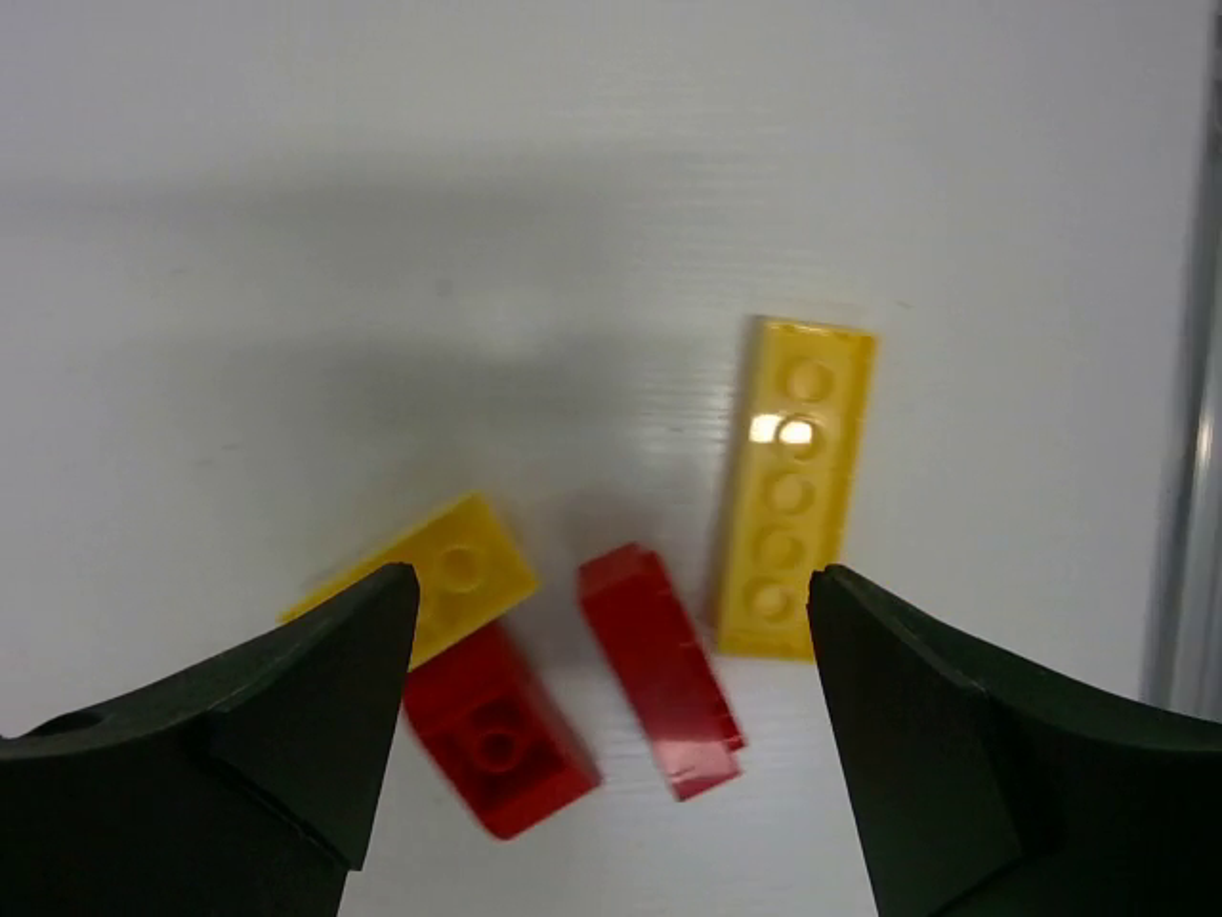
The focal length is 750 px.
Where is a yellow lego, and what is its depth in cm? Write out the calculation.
Pixel: (808, 367)
Opposite edges: (763, 656), (818, 325)
Size in pixels = √((818 − 763)² + (656 − 325)²) = 336 px
Actual size ≈ 9.7 cm
Distance from the camera = focal length × actual size ÷ size in pixels = 750 × 9.7 ÷ 336 = 21.7 cm
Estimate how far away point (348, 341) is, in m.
0.207
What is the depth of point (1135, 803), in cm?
5.6
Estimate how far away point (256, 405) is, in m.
0.208
